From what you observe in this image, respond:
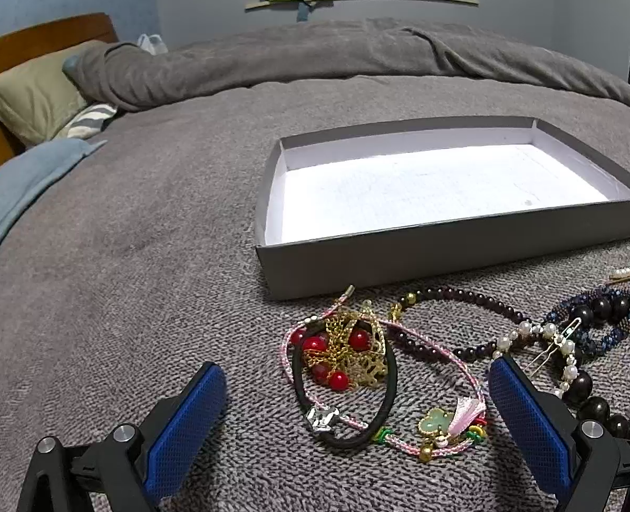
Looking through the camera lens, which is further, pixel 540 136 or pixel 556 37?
pixel 556 37

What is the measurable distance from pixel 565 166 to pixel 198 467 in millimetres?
381

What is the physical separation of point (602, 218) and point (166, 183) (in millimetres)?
416

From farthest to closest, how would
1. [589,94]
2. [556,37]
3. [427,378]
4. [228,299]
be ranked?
1. [556,37]
2. [589,94]
3. [228,299]
4. [427,378]

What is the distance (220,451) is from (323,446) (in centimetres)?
4.0

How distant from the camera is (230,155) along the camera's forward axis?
37.4 centimetres

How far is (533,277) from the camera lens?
6.05 inches

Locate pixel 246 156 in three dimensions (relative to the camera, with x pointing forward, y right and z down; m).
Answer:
(0.362, -0.082, -0.115)

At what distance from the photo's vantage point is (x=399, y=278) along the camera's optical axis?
0.164 m

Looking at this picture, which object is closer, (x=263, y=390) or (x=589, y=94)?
(x=263, y=390)

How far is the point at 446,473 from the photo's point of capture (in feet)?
0.286

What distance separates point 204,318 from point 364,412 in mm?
95

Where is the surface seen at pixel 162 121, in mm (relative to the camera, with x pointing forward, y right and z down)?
(633, -353, -302)

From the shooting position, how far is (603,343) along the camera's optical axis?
0.104 m

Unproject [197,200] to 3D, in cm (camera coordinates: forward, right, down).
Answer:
(29.7, -11.4, -5.4)

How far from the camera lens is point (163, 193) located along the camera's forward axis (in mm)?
329

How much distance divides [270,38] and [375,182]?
92.3 cm

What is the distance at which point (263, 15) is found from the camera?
176.4 cm

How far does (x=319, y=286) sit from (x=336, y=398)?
6.1 cm

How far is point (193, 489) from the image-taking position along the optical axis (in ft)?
0.306

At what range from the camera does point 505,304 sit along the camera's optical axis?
0.481ft

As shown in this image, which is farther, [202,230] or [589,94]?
[589,94]

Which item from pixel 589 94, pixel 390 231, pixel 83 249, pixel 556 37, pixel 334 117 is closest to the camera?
pixel 390 231
